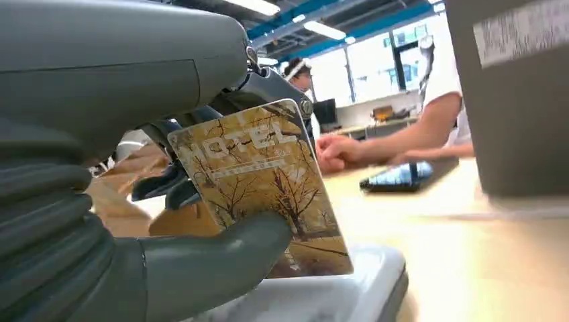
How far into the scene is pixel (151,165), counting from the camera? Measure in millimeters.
256

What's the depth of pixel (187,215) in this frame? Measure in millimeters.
161

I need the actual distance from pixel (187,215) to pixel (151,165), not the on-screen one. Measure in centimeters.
11.9

